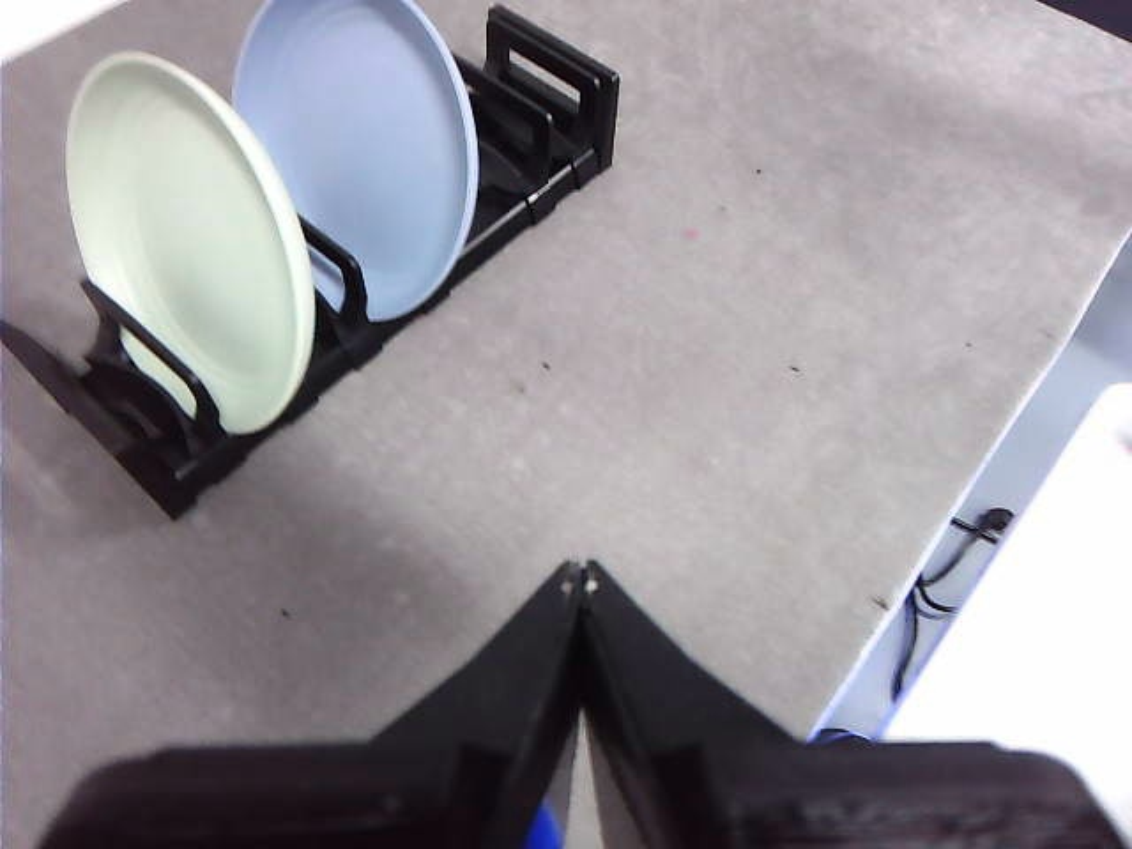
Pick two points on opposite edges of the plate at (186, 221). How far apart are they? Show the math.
Real size ≈ 19.2 cm
Opposite edges: (76, 98), (308, 358)
Size in pixels = sqrt((308 - 76)^2 + (358 - 98)^2) = 348 px
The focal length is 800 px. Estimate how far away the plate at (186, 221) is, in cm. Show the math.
Depth = focal length * real size / size in pixels = 800 * 19.2 / 348 = 44.1 cm
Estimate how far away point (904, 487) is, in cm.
49.6
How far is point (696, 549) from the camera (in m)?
0.468
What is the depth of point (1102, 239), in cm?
61.0
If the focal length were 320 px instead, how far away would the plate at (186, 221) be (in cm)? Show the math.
Depth = focal length * real size / size in pixels = 320 * 19.2 / 348 = 17.7 cm
